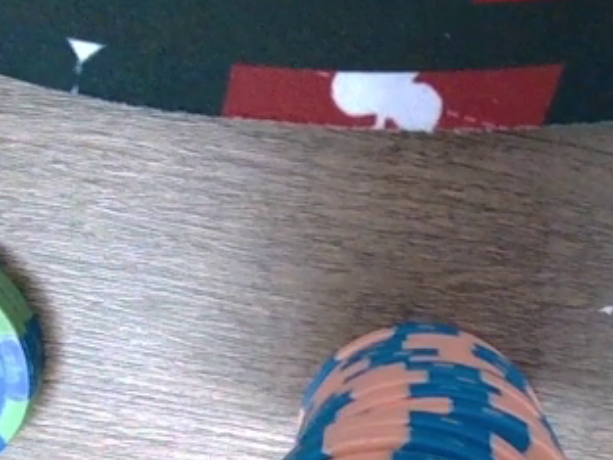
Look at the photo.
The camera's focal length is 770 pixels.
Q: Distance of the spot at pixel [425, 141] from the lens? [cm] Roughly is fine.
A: around 11 cm
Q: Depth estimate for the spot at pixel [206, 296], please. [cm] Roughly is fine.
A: around 12 cm
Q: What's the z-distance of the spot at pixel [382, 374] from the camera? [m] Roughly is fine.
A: around 0.10 m
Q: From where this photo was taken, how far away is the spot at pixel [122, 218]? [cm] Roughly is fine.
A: around 12 cm
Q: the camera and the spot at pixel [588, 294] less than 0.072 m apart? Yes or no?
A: no
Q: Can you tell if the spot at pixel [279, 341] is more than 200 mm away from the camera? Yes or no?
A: no
